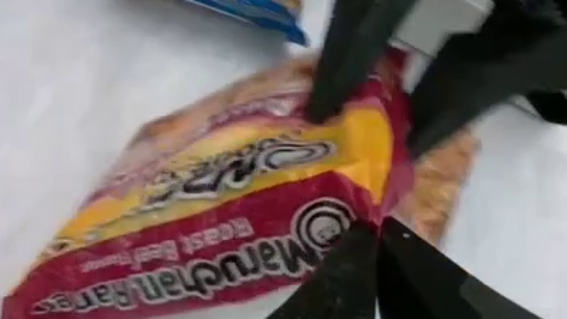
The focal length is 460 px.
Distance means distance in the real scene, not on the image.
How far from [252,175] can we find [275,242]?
1.9cm

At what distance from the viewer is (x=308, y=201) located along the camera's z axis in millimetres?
106

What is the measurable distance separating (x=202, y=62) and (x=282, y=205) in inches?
6.77

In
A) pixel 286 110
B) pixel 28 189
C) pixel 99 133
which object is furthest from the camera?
pixel 99 133

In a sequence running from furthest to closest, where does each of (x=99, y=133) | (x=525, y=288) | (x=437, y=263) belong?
(x=525, y=288) > (x=99, y=133) > (x=437, y=263)

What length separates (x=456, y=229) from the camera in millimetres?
258

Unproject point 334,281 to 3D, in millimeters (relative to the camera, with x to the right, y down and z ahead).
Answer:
(8, 19, 71)

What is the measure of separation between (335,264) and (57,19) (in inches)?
8.95

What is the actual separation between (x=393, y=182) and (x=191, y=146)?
0.221ft

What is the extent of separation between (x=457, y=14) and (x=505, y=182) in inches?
4.61

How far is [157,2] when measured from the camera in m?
0.274

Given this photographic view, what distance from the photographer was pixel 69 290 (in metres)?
0.136

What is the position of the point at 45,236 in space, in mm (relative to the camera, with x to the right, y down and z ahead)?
(-93, 30, 188)

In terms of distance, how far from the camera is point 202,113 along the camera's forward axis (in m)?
0.165

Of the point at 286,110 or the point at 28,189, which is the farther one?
the point at 28,189

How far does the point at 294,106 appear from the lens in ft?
0.453

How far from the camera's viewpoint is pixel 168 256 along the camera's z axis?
0.122m

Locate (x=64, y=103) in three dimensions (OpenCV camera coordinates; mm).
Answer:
(-101, -26, 221)

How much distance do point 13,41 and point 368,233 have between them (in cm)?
21.2

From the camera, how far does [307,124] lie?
12.8cm

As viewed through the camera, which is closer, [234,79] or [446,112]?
[446,112]

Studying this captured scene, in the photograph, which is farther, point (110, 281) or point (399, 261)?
point (110, 281)

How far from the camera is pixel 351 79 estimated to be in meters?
0.129
